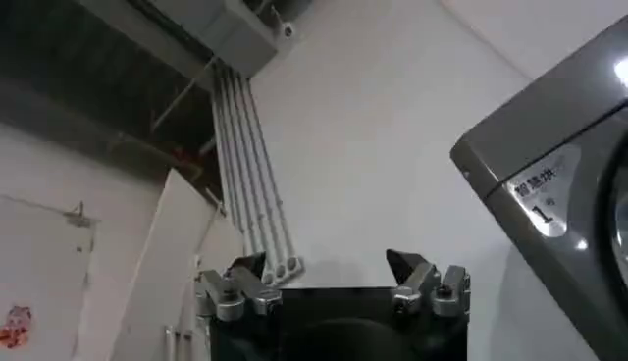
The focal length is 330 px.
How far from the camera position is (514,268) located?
47.50 inches

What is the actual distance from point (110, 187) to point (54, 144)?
568 mm

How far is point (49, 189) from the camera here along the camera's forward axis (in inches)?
101.24

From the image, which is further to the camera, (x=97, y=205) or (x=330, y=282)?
(x=97, y=205)

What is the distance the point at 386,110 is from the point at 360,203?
22.96 inches

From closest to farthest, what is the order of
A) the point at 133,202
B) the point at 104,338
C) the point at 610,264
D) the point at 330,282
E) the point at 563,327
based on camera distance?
the point at 610,264 → the point at 563,327 → the point at 330,282 → the point at 104,338 → the point at 133,202

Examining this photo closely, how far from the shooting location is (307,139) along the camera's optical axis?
2268 millimetres

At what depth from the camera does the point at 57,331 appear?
2087 millimetres

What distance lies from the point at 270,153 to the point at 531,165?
2060 millimetres

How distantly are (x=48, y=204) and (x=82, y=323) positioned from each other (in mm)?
970

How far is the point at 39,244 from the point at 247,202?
150.1 cm

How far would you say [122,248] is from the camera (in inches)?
109.54

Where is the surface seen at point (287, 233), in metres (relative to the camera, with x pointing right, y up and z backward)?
(-0.175, -0.310, -2.043)

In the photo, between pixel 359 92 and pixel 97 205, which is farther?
pixel 97 205

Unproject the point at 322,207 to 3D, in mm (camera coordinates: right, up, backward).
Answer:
(44, -136, -1946)

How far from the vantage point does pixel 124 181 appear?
3.185m

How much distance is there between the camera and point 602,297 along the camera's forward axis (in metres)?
0.469

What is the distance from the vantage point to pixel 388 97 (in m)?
1.946

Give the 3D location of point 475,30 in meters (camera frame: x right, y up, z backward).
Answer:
(0.857, 0.821, -1.716)

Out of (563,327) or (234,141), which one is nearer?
(563,327)

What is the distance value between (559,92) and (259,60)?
2824mm

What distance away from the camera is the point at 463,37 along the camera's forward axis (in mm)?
1758

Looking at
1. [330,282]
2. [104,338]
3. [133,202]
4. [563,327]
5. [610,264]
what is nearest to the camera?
[610,264]
